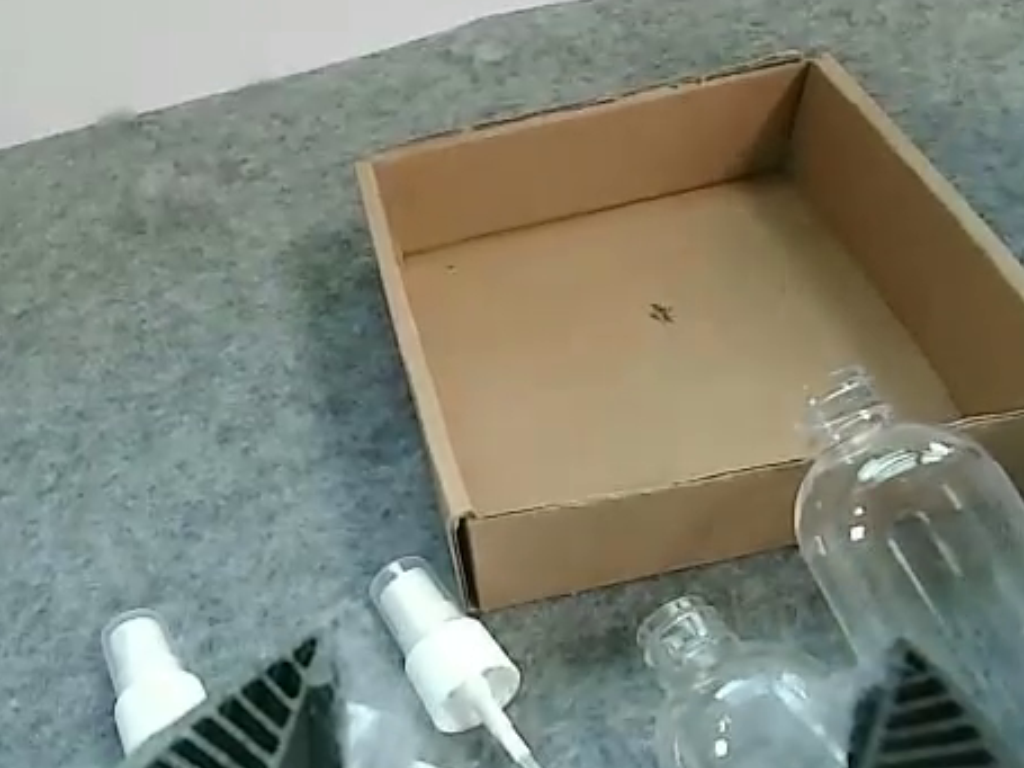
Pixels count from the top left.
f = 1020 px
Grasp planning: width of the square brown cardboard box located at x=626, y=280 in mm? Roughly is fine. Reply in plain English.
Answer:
The square brown cardboard box located at x=626, y=280 is approximately 150 mm in width.
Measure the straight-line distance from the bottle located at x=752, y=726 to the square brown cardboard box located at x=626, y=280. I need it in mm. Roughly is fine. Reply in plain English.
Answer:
The distance from the bottle located at x=752, y=726 to the square brown cardboard box located at x=626, y=280 is 152 mm.
